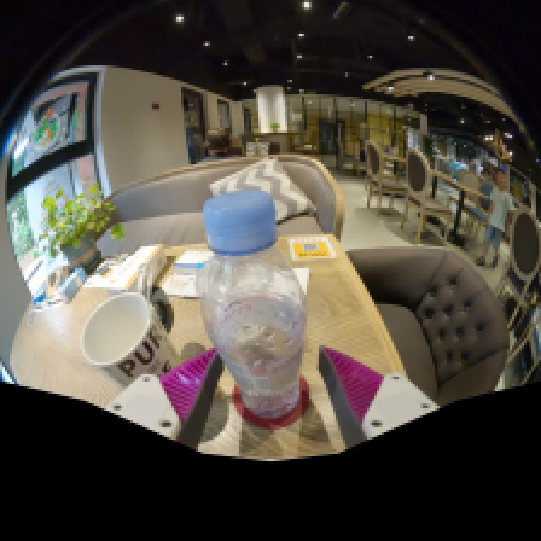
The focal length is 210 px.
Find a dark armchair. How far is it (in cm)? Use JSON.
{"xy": [440, 286], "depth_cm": 51.0}
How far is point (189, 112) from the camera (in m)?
2.963
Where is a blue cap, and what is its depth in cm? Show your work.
Position in the image: (242, 223)
Opposite edges: (206, 226), (274, 220)
Size in the image = sqrt((274 - 206)**2 + (226 - 220)**2) = 68 px
True size ~ 2.9 cm
Distance = focal length * true size / size in the image = 210 * 2.9 / 68 = 9.0 cm
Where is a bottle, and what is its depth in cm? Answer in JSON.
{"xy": [252, 300], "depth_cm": 9.7}
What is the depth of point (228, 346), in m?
0.105
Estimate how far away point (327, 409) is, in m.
0.194
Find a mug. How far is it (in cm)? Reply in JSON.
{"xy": [124, 336], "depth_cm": 18.4}
